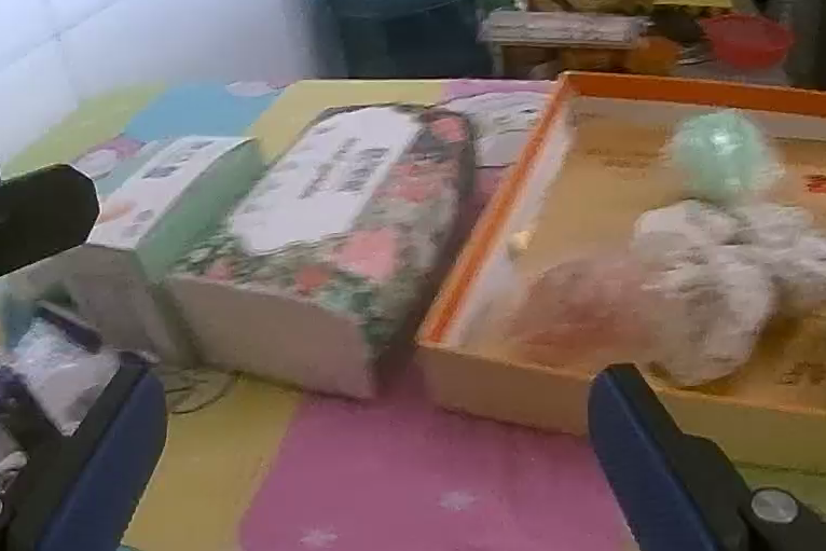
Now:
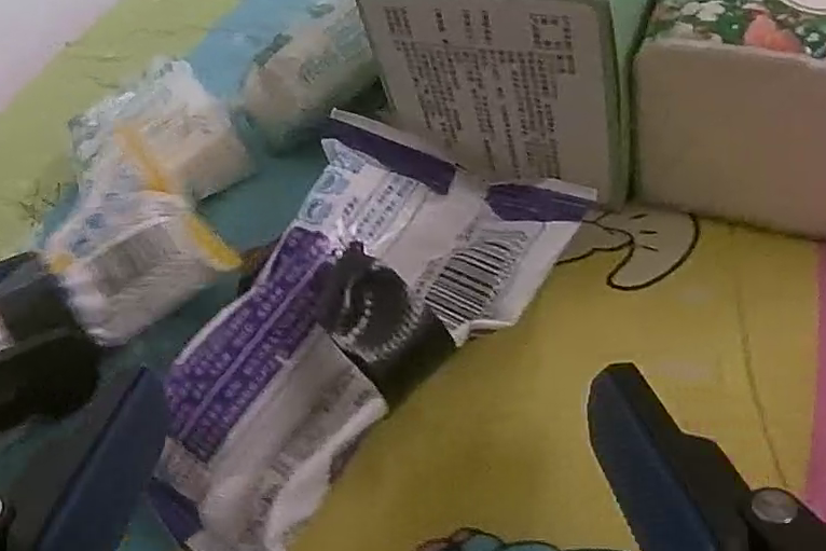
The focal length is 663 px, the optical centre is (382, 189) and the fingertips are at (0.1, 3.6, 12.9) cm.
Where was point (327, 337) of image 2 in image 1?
[3, 424]
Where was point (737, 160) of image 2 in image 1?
[232, 340]
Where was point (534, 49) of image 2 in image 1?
[116, 276]
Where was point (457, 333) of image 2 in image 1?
[66, 430]
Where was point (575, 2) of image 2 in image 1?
[123, 253]
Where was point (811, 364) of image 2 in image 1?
[266, 466]
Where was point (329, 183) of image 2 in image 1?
[24, 343]
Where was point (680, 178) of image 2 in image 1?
[213, 350]
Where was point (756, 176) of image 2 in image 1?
[247, 350]
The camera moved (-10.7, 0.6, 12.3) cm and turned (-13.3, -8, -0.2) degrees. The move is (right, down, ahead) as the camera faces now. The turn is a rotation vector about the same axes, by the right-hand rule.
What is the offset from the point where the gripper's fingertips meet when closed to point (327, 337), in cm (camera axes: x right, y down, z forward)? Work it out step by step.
Match in image 1: (3, 424)
Lens distortion: too large to triangulate
Depth by eye ≈ 13.4 cm
Right of the camera = (x - centre x) · depth / focal length = (327 - 382) · 13.4 / 663 = -1.1 cm
Down from the camera = (y - centre y) · depth / focal length = (337 - 189) · 13.4 / 663 = 3.0 cm
From the fingertips = (right, down, depth) - fingertips = (-1.1, 3.0, 13.4) - (0.1, 3.6, 12.9) = (-1.2, -0.6, 0.5) cm
Between the fingers? maybe
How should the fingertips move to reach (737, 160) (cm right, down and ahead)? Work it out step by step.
Match in image 1: (232, 340)
Lens distortion: too large to triangulate
Depth by eye ≈ 14.1 cm
Right of the camera ≈ 8.4 cm
Down from the camera ≈ -0.7 cm
From the fingertips = (right, down, depth) - fingertips = (8.4, -0.7, 14.1) - (0.1, 3.6, 12.9) = (8.3, -4.3, 1.2) cm
Between the fingers? no
